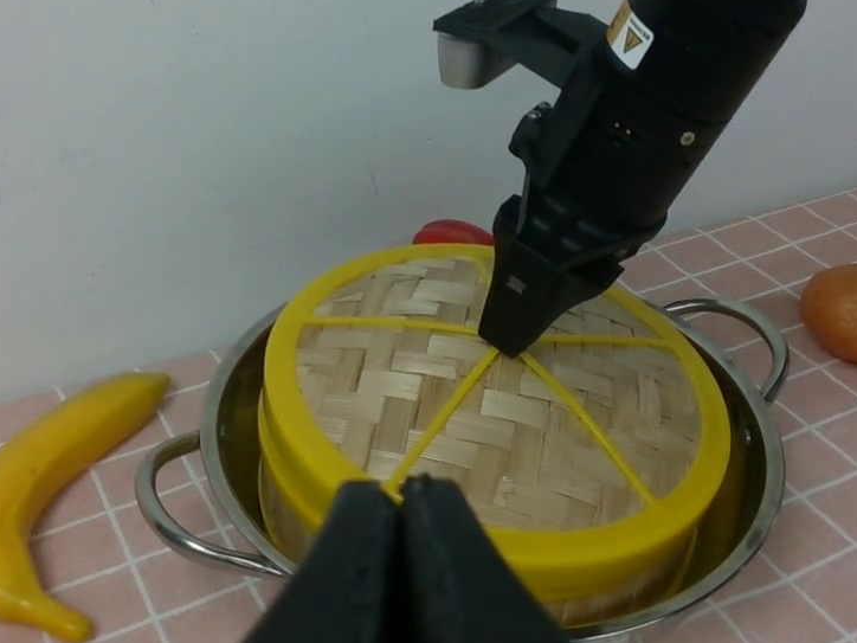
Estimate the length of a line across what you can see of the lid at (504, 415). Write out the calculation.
Physical span ~ 21.1 cm
Endpoints: (266, 351), (722, 475)
Span in pixels = sqrt((722 - 266)**2 + (475 - 351)**2) = 473 px
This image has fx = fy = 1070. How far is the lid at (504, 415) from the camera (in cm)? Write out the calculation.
Distance from the camera = focal length * physical span / span in pixels = 1070 * 21.1 / 473 = 47.7 cm
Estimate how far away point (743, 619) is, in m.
0.50
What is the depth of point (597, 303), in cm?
54.0
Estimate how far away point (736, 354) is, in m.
0.68
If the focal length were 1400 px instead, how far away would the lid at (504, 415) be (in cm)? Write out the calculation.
Distance from the camera = focal length * physical span / span in pixels = 1400 * 21.1 / 473 = 62.5 cm
